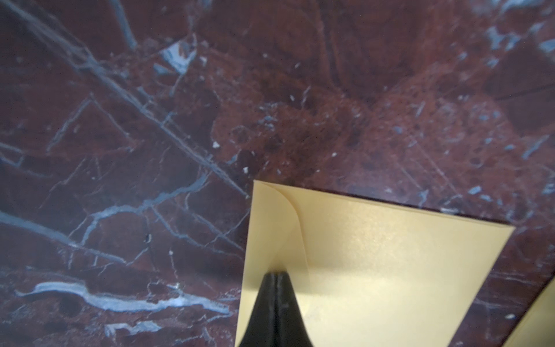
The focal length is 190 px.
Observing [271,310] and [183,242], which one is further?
[183,242]

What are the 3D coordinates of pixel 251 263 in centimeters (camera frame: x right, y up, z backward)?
(-1.2, -4.1, -9.5)

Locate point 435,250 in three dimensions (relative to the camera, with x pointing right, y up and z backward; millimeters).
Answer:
(71, -32, -86)

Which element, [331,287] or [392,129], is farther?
[331,287]

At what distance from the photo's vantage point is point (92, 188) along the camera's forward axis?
91 millimetres

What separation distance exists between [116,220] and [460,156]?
15.4 cm

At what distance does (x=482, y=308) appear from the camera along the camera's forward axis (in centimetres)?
9.4

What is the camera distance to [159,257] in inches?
3.91

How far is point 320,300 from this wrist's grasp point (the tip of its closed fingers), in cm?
2.4

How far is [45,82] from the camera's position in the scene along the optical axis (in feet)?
0.259

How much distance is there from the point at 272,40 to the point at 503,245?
0.126 meters

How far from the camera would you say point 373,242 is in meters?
0.087

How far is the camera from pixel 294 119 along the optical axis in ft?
0.250

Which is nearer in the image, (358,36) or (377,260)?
(358,36)

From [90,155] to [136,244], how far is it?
4.5 centimetres

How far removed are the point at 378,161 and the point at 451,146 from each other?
0.089 feet

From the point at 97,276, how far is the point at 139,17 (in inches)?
4.79

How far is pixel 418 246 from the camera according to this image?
8.6cm

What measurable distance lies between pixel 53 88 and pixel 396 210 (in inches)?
5.92

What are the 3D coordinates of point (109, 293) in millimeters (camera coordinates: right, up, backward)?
(-94, -63, -109)

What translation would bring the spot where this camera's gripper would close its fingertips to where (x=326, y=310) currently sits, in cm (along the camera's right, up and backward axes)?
(2.6, -1.6, -0.4)

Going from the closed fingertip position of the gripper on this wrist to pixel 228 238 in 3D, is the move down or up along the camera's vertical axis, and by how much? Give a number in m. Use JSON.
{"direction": "up", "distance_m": 0.021}

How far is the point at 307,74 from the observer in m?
0.072

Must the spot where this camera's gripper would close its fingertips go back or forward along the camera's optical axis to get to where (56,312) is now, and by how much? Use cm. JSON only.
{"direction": "forward", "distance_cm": 2.1}

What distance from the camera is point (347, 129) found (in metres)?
0.076
